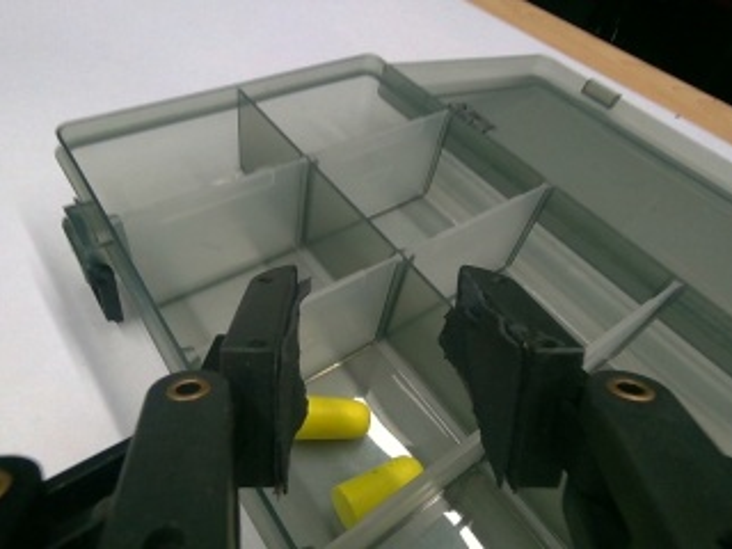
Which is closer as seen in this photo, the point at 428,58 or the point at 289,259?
the point at 289,259

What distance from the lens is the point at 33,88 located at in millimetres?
232

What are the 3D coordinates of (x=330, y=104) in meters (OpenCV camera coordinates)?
(-0.015, -0.072, 0.209)

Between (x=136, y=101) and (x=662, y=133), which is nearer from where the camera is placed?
(x=136, y=101)

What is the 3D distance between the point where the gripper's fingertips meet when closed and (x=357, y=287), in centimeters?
2.1

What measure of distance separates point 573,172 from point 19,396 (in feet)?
0.792

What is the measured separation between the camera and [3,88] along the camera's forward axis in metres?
0.229

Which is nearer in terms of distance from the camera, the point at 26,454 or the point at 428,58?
the point at 26,454

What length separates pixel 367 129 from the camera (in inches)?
9.14

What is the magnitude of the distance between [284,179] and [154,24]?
0.679 feet

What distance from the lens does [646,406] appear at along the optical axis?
6.6 centimetres

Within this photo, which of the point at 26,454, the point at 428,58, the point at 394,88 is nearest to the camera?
the point at 26,454

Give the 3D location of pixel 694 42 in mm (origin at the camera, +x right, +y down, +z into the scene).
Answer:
(1012, -718, 1595)

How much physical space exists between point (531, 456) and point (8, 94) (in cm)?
27.2

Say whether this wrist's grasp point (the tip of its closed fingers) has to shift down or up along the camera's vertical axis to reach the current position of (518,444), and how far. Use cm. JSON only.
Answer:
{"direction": "down", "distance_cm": 1.7}

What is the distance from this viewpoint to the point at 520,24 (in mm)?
413

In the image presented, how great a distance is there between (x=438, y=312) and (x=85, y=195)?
0.104m

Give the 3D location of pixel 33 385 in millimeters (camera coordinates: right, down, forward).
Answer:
(-97, 33, 138)

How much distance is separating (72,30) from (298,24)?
0.134 meters

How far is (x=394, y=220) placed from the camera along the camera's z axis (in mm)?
206

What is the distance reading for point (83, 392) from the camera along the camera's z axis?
0.458ft

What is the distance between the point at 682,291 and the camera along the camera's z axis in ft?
0.475

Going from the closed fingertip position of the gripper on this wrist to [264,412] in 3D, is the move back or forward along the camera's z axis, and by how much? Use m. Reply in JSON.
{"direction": "back", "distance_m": 0.042}

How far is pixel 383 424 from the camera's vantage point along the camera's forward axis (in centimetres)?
14.8

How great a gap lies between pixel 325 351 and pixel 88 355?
74mm

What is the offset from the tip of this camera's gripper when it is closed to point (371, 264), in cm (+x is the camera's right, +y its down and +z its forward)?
(0.0, -1.2, 3.9)

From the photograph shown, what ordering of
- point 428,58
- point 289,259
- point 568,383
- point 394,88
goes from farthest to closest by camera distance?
point 428,58 > point 394,88 > point 289,259 > point 568,383
